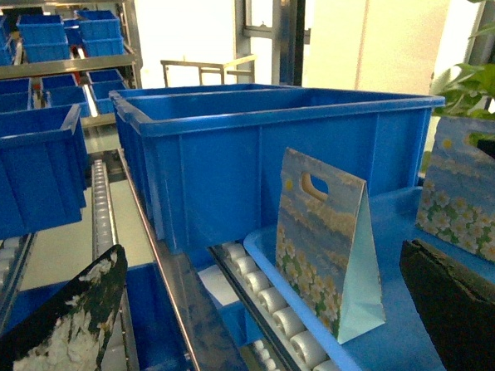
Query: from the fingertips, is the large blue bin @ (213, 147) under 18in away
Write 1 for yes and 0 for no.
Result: 1
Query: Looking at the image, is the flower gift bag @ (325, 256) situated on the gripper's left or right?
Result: Should be right.
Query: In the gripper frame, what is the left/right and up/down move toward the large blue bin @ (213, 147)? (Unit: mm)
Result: You'd move 35mm left and 100mm down.
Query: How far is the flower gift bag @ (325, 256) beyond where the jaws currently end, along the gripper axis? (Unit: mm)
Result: Approx. 156mm.
